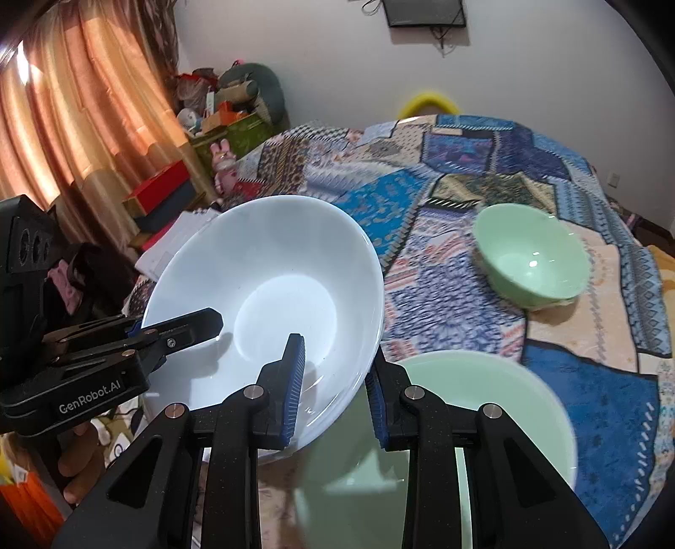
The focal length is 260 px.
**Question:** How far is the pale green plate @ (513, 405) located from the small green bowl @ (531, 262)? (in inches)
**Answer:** 7.3 in

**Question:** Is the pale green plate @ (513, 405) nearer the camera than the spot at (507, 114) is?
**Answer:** yes

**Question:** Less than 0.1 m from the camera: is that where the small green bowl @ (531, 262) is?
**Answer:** no

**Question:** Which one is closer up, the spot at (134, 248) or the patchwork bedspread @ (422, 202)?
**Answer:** the patchwork bedspread @ (422, 202)

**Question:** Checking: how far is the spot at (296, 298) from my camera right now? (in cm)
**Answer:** 16.1 cm

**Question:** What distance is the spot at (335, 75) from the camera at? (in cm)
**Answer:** 116.6 cm

